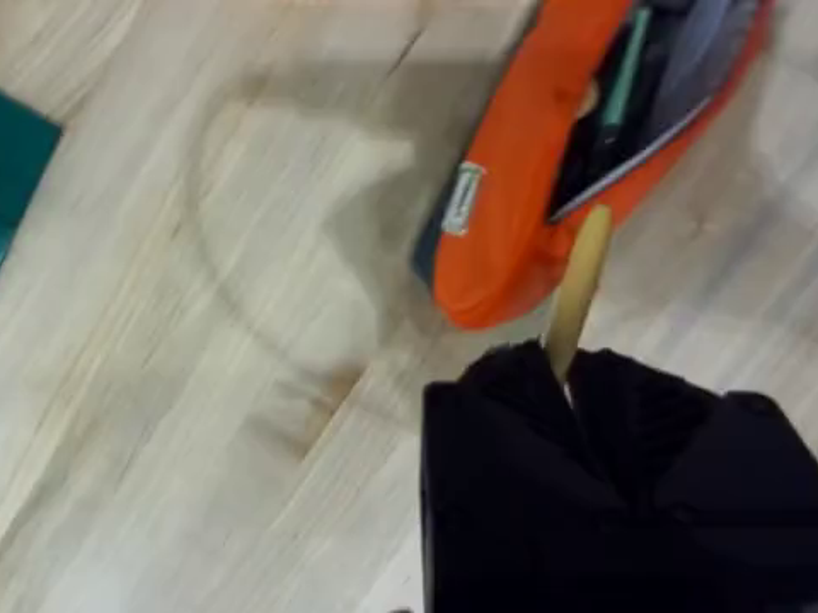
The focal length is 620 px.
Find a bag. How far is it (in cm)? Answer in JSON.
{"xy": [500, 188], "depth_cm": 30.6}
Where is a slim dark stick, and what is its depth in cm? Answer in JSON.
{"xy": [621, 89], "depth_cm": 34.0}
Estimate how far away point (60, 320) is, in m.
0.389
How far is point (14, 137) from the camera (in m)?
0.364
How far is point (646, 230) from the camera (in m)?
0.390
